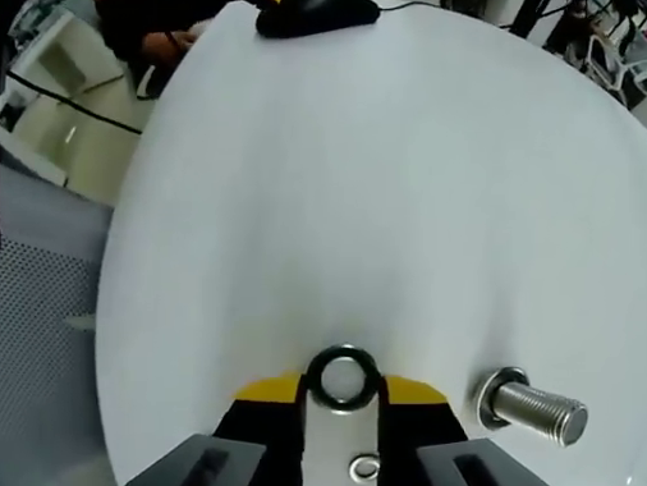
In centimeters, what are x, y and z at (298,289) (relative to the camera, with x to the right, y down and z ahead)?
(-1.2, 2.3, 13.3)

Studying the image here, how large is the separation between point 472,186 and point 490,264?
4.8 cm

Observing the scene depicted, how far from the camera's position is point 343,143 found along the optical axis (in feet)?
0.505

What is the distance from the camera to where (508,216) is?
0.459 feet

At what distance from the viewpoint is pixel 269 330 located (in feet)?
0.421

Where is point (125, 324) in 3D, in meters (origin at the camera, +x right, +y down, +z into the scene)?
(-0.124, 0.048, 0.131)

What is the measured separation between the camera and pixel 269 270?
0.136 m

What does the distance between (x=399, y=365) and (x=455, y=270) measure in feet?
0.190

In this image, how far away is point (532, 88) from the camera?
173mm

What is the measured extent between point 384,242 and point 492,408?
0.345 ft

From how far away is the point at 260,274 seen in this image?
0.136 metres

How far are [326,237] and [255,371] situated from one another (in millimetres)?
78

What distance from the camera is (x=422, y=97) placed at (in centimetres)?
16.4

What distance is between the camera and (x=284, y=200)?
0.146 m

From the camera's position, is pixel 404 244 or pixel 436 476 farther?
pixel 404 244

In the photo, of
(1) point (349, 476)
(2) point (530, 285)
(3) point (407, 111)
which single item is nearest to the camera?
(1) point (349, 476)

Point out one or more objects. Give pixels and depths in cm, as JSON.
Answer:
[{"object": "large washer", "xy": [343, 353], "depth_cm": 12.2}, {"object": "upright bolt", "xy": [532, 411], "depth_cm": 6.9}]

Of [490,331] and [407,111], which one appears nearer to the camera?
[490,331]
